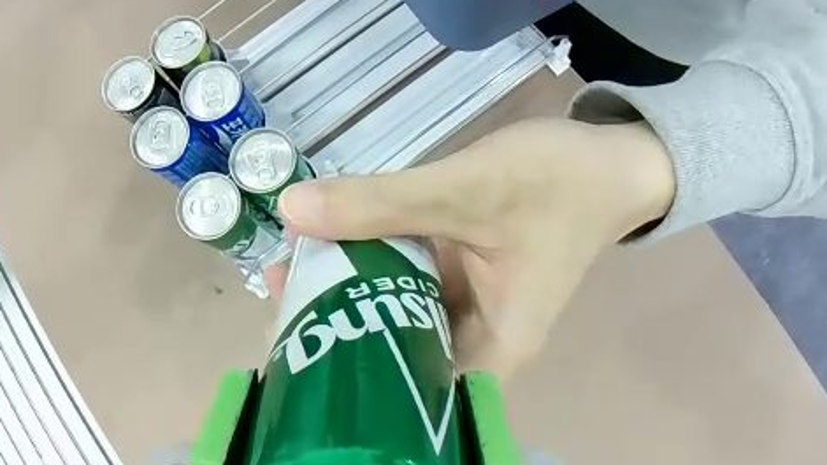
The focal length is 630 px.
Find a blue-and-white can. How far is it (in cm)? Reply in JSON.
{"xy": [216, 99], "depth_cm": 48.2}
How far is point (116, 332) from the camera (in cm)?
60.6
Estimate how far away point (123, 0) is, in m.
0.684
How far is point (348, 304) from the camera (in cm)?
13.7
